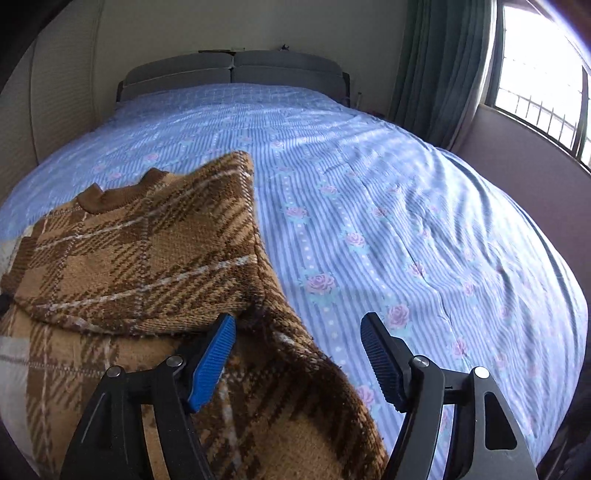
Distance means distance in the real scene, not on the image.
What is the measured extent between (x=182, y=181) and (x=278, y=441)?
0.685ft

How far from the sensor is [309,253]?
0.621 feet

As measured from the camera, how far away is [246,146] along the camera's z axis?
1.035 ft

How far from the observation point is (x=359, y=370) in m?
0.128

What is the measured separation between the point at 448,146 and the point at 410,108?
0.585 meters

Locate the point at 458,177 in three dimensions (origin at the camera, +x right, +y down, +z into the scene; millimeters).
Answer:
(394, -189, 434)

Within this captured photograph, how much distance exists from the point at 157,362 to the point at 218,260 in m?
0.076

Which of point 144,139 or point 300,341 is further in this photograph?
point 144,139

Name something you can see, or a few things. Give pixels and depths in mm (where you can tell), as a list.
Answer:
- blue floral striped cover [369, 207]: 258 mm
- grey headboard [233, 74]: 1224 mm
- green curtain [443, 59]
- sweater [140, 255]: 143 mm
- window [536, 74]

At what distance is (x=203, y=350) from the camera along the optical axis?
0.258 feet

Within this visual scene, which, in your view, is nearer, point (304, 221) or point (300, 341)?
point (300, 341)

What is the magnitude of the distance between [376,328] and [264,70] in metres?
1.825

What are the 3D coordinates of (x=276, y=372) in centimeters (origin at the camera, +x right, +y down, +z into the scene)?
(-1.2, 6.6, 11.4)

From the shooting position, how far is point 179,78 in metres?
1.094

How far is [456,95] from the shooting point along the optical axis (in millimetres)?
1025

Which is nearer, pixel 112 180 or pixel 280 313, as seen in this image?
pixel 280 313

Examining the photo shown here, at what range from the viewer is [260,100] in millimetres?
948

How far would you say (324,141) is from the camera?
0.413m
